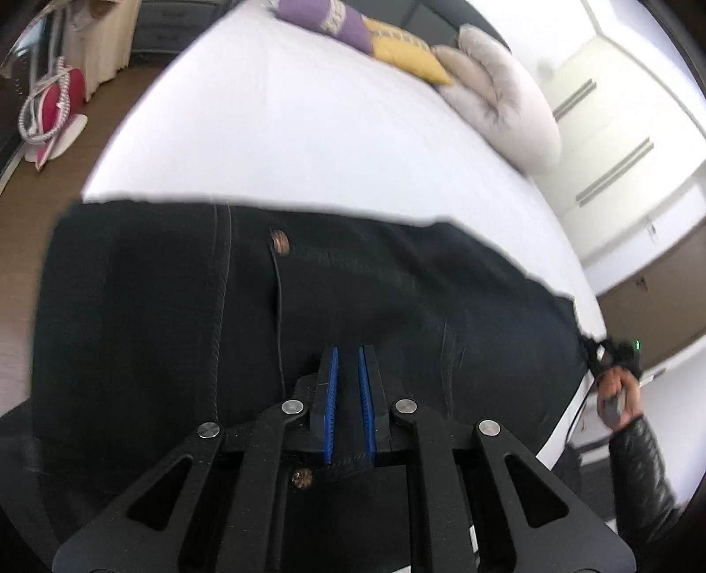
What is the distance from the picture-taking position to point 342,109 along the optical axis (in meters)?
0.358

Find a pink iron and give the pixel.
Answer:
[53, 105]

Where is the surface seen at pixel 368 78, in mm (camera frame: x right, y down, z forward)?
(51, -533, 543)

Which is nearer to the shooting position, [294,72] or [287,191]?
[287,191]

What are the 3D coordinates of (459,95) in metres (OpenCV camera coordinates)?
(0.473, -0.821, 0.882)

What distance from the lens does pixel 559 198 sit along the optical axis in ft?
4.643

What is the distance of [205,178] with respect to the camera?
17.8 centimetres

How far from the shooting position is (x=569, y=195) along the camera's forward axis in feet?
4.422

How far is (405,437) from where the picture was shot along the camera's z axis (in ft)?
0.226

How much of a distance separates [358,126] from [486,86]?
0.928 m

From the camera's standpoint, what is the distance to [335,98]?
369mm

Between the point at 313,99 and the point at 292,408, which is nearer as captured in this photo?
the point at 292,408

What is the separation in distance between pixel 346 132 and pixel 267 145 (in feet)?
0.452

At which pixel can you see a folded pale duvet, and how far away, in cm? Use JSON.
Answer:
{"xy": [498, 88], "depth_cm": 73.8}

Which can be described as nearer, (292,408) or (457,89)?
(292,408)

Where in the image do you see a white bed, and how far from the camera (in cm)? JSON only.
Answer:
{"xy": [287, 132], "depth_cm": 25.6}

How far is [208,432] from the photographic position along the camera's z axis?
64 millimetres

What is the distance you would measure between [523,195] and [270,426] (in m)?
1.101

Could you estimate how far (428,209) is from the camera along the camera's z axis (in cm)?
33.8

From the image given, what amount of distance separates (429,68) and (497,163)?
1.787 feet
